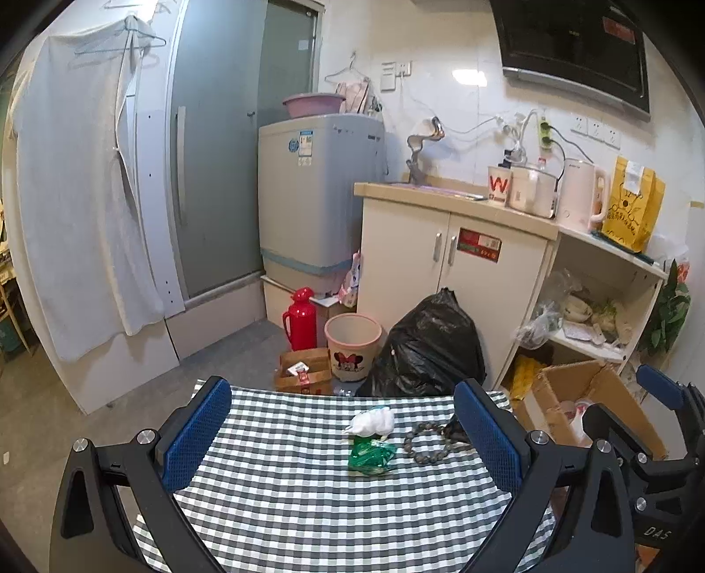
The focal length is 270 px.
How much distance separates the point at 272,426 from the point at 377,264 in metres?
0.804

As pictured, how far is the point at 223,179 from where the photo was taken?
1.086 metres

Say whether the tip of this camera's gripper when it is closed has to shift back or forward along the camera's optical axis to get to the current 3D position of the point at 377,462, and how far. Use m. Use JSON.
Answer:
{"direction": "forward", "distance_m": 0.182}

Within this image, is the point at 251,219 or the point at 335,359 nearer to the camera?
the point at 335,359

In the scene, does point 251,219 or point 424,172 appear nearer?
point 424,172

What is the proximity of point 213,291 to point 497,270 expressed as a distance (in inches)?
49.08

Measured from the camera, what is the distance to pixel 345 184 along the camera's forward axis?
1029 mm

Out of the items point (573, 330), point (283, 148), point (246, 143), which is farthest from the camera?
point (246, 143)

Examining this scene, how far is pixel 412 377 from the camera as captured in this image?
879mm

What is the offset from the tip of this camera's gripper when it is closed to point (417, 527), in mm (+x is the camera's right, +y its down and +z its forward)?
(94, 243, 111)

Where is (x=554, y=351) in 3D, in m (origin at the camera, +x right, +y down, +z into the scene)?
(1.002, 0.233, 0.983)

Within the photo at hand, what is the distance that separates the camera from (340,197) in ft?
3.384

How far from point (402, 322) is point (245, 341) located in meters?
0.856

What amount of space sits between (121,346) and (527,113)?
6.622ft

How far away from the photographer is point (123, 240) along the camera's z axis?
753 mm

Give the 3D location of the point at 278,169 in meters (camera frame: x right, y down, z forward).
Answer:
(-0.276, -0.577, 1.057)

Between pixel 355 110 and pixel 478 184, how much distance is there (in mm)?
760

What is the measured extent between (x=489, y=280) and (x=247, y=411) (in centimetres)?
79.4

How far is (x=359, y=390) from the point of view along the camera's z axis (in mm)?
1005

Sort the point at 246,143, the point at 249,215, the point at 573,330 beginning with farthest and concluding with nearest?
the point at 249,215 > the point at 246,143 > the point at 573,330

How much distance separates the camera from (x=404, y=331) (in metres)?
0.944

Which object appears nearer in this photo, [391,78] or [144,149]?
[144,149]

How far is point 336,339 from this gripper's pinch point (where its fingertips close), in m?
1.032

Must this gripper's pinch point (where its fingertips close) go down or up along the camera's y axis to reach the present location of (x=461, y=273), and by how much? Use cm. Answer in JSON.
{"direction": "up", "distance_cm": 13.4}

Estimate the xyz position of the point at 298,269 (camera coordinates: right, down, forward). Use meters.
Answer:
(-0.196, -0.149, 1.209)

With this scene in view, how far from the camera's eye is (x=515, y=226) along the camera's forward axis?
2.193 feet

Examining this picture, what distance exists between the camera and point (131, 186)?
0.710 meters
